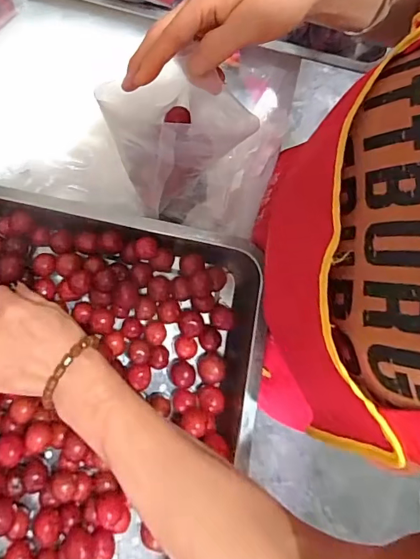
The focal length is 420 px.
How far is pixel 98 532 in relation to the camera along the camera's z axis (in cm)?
44.4

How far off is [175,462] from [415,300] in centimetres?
19.8

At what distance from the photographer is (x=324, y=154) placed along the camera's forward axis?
1.098 feet

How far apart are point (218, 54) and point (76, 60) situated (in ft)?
1.010

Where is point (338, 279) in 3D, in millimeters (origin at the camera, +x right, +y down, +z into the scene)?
(67, -8, 253)

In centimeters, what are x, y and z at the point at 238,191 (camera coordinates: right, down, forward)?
(2.9, -10.5, 46.6)

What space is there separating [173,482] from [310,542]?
0.275ft

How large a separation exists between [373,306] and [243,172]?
27.4cm

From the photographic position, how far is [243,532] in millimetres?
309

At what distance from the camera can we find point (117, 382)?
1.164ft

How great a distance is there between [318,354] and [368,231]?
12.2cm

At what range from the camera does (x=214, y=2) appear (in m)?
0.226

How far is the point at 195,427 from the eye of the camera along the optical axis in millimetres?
437

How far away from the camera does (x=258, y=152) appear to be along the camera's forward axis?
1.528 feet

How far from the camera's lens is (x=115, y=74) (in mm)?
469

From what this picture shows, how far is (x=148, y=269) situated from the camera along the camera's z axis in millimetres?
444

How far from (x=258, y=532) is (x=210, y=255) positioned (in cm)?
21.7

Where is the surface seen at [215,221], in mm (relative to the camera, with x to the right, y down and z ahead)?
(3, -72, 465)
